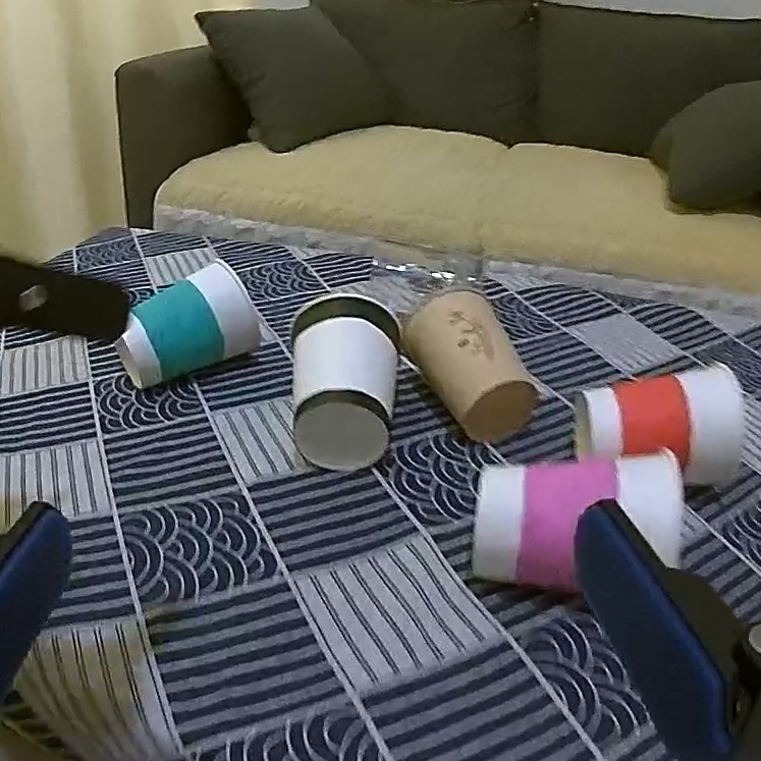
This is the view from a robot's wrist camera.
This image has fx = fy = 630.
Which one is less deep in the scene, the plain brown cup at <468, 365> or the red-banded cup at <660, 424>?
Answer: I'd say the red-banded cup.
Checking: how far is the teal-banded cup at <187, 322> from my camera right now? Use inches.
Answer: Close to 16.9 inches.
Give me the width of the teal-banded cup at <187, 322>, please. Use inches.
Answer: Probably around 2.5 inches.
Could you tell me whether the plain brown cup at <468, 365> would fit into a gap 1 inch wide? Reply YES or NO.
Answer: NO.
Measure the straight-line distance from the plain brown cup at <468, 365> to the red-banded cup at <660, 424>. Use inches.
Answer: The distance is about 4.8 inches.
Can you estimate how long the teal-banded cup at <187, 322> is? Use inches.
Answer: I'd say 4.0 inches.
